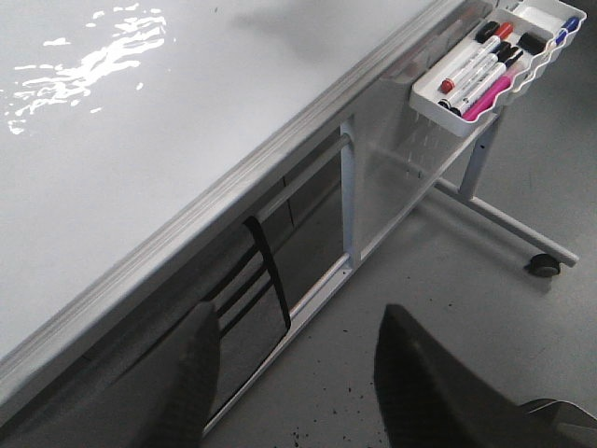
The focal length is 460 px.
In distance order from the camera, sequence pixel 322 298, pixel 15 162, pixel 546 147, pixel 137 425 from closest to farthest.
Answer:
pixel 137 425 → pixel 15 162 → pixel 322 298 → pixel 546 147

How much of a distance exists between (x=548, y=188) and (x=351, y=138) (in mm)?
1002

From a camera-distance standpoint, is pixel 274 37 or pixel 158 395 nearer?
pixel 158 395

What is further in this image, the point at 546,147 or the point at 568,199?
the point at 546,147

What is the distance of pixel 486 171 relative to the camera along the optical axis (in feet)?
4.28

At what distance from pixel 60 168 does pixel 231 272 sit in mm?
203

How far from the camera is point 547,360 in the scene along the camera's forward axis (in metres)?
1.01

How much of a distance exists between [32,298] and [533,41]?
601 millimetres

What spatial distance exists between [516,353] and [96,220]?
3.350ft

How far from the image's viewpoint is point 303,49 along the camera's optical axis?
32.7cm

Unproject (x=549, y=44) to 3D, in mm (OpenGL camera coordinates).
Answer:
(307, 197, -569)

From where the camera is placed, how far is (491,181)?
128.3 cm

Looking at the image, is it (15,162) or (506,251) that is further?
(506,251)

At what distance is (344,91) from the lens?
34.7 centimetres

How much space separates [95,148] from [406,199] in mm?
585

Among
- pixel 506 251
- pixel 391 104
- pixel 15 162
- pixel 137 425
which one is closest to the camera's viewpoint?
pixel 137 425

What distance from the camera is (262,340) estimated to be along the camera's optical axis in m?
0.58

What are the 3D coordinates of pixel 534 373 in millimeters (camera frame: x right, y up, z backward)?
(508, -363, -1002)

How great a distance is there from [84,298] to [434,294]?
38.39 inches

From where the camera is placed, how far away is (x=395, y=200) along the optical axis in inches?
28.28

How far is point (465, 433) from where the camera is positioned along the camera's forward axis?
65mm

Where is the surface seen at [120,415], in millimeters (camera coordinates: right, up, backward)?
(-25, -30, -66)

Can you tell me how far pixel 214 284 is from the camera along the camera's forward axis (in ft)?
1.35
